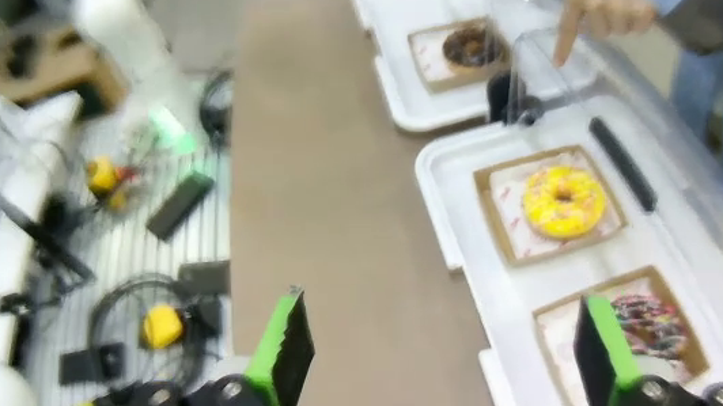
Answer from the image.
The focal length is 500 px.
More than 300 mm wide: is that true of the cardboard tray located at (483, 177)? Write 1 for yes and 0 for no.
0

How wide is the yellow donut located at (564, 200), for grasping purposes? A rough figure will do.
The yellow donut located at (564, 200) is approximately 93 mm in width.

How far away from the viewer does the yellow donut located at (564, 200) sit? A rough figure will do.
Judging by eye, the yellow donut located at (564, 200) is 539 mm from the camera.

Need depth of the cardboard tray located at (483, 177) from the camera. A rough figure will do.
Measured from the camera, the cardboard tray located at (483, 177) is 582 mm away.

